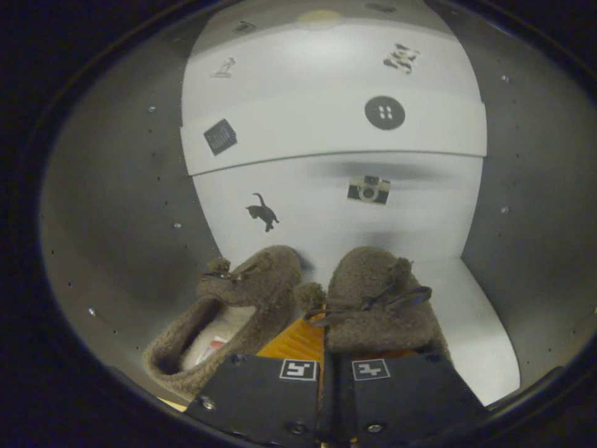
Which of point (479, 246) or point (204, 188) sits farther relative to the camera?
point (204, 188)

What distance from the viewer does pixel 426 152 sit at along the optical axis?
156 mm

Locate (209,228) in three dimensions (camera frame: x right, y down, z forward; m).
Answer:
(-0.129, 0.007, 0.269)

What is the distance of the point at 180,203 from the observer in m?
0.216

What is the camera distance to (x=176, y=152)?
7.82 inches

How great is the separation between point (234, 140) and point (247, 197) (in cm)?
7.6

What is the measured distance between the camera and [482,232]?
15.6 cm

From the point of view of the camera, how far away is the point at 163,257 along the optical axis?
7.43 inches

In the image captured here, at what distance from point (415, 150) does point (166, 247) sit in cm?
29.1

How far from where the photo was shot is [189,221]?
232mm

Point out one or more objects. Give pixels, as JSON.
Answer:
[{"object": "white ledge", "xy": [333, 130]}, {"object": "white back panel", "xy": [333, 205]}, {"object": "white cabinet floor", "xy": [476, 324]}, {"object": "shoe cabinet", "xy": [115, 205]}]

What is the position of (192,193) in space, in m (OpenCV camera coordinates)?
(-0.142, -0.045, 0.235)

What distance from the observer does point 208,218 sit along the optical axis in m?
0.260

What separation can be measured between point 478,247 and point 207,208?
35.2cm

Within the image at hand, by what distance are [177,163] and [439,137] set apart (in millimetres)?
295

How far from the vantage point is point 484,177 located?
142mm
